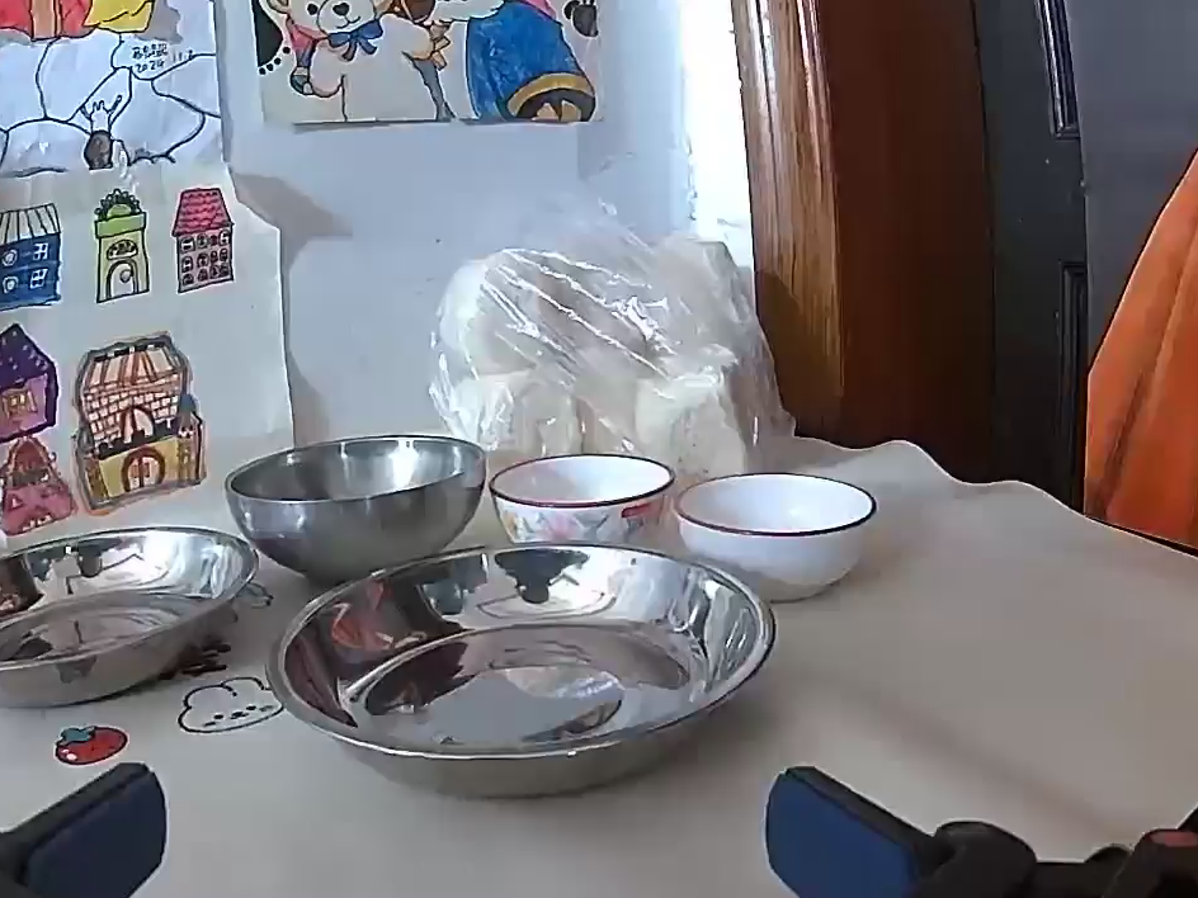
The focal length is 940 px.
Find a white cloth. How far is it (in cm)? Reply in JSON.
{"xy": [1022, 663], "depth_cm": 30.1}
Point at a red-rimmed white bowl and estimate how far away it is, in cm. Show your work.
Position in the image: (564, 515)
Endpoints: (493, 499), (668, 499)
Apparent size = 668 - 493 = 175 px
Real size ~ 7.9 cm
Depth = focal length * real size / apparent size = 940 * 7.9 / 175 = 42.4 cm
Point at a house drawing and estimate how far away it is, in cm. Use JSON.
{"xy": [133, 395], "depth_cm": 54.6}
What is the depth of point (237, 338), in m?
0.567
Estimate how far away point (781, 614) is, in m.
0.366
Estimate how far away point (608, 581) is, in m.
0.355
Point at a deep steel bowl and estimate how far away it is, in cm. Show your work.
Position in the image: (344, 509)
Endpoints: (244, 532), (485, 476)
Apparent size = sqrt((485 - 244)**2 + (532 - 476)**2) = 247 px
Real size ~ 11.2 cm
Depth = focal length * real size / apparent size = 940 * 11.2 / 247 = 42.6 cm
